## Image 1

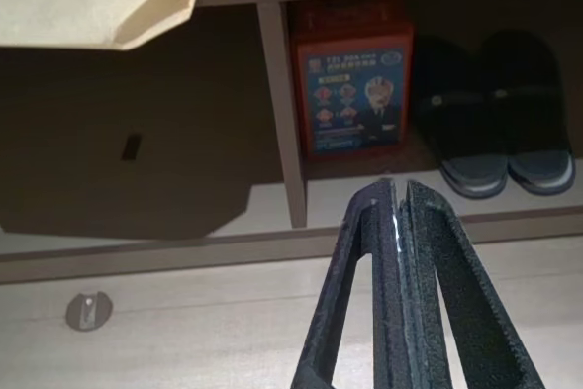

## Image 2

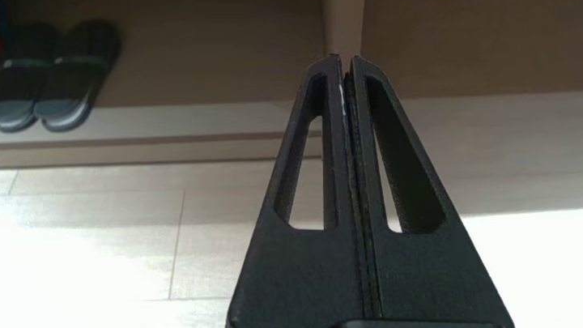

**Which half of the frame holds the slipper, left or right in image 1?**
right

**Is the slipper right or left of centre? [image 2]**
left

